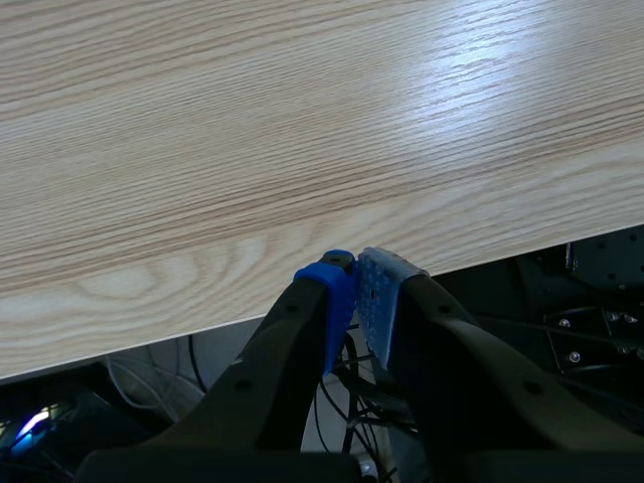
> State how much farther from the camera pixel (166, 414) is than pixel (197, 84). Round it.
It's 73 centimeters farther away.
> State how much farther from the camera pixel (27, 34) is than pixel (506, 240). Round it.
It's 3 centimeters farther away.
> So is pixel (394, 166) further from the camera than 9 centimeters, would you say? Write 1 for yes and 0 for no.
1
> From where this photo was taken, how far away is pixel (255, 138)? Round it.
Around 18 centimeters.
